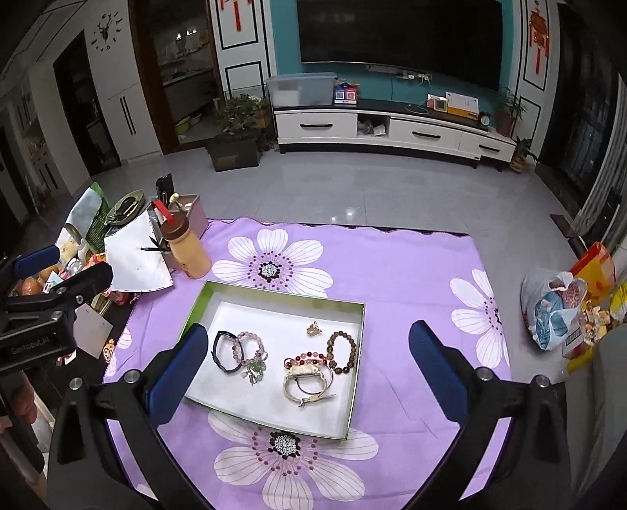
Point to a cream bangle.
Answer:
(303,383)

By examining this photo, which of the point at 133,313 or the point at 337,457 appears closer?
the point at 337,457

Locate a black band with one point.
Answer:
[220,351]

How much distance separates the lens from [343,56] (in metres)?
1.35

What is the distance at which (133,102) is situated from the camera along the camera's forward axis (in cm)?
164.5

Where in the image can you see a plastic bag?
(556,309)

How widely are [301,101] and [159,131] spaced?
1.66 meters

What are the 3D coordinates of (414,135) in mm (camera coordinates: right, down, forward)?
(776, -893, 1528)

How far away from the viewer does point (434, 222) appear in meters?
1.23

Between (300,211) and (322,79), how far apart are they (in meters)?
0.96

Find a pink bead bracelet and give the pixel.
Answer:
[246,346]

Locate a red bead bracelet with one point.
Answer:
[306, 359]

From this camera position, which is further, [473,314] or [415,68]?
[415,68]

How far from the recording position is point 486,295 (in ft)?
1.36

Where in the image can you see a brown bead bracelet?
(345, 353)

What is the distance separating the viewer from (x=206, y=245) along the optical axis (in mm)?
560

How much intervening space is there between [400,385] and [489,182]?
193.3 centimetres

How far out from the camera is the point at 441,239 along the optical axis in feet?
1.73

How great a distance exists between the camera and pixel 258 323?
0.42 m

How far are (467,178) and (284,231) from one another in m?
1.70

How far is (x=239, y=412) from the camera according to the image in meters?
0.31

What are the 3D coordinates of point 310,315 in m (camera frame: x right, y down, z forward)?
(0.001, 0.106, 0.413)

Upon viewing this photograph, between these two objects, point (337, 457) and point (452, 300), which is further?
point (452, 300)
